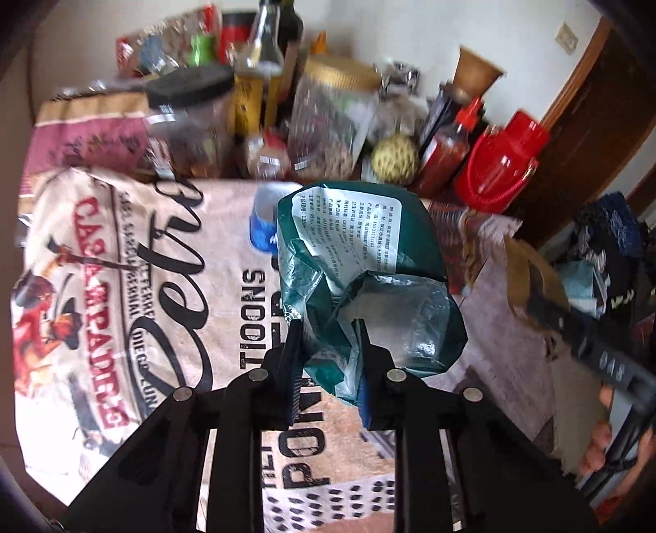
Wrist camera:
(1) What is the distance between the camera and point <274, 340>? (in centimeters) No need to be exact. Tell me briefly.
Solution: 21 centimeters.
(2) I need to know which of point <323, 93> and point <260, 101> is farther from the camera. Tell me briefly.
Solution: Point <260, 101>, by depth.
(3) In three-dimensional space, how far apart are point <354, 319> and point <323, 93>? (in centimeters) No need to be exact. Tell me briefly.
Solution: I get 23 centimeters.
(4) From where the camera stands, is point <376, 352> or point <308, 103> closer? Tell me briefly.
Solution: Point <376, 352> is in front.
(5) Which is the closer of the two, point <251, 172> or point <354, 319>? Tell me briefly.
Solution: That would be point <354, 319>.
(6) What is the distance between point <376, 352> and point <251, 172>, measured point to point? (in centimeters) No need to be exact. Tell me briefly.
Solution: That's roughly 26 centimeters.
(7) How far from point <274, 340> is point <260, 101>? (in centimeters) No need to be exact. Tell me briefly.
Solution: About 28 centimeters apart.
